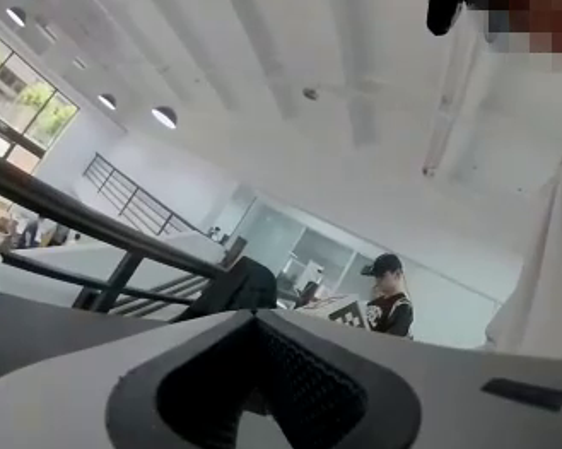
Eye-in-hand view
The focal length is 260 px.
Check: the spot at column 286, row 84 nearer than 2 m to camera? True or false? False.
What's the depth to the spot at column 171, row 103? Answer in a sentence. As far as I can tell, the spot at column 171, row 103 is 5.34 m from the camera.
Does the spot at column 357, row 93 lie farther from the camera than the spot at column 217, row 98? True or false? False.
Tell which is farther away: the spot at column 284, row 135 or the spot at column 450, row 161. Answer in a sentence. Seen from the camera, of the spot at column 284, row 135 and the spot at column 450, row 161 the further one is the spot at column 284, row 135.
